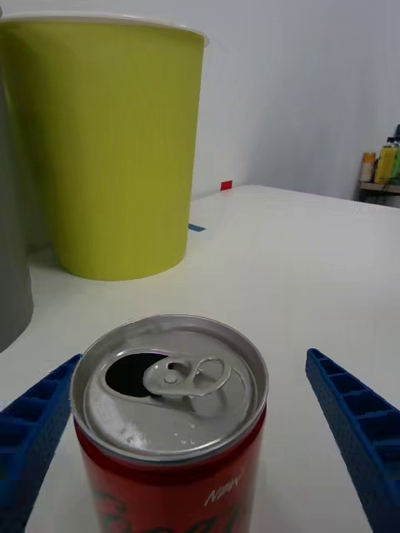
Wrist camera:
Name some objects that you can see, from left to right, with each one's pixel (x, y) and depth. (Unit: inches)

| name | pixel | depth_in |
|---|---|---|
| yellow-green bin | [103, 111] | 10.4 |
| red soda can | [169, 410] | 3.1 |
| blue tape | [193, 227] | 19.7 |
| red tape | [227, 185] | 28.4 |
| yellow bottle | [387, 154] | 56.4 |

